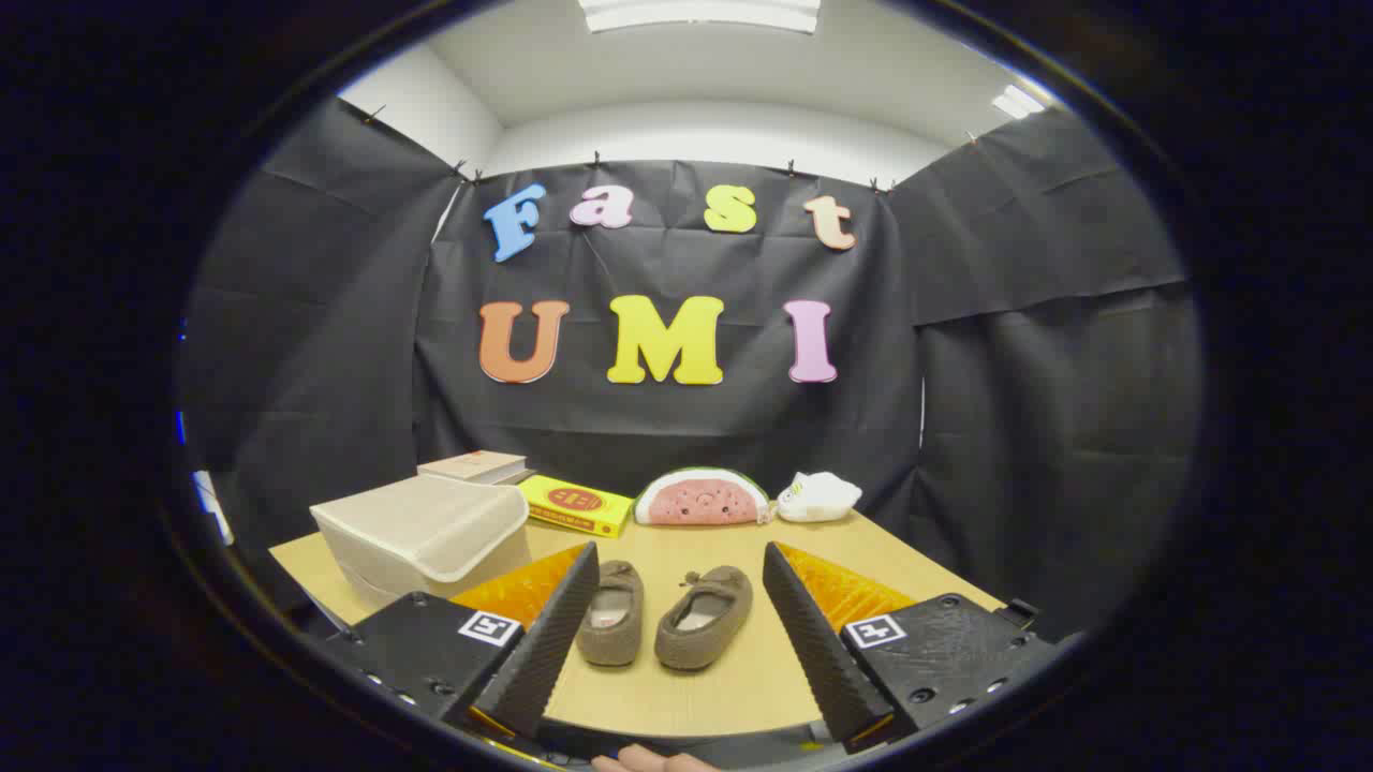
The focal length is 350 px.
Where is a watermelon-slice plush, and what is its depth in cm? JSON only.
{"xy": [703, 494], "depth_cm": 73.1}
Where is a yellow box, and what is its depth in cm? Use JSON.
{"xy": [588, 510], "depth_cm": 67.2}
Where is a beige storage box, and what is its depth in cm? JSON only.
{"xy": [445, 539], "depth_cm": 25.5}
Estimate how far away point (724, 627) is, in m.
0.284
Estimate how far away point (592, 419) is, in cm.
105.9
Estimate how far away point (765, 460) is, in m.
1.082
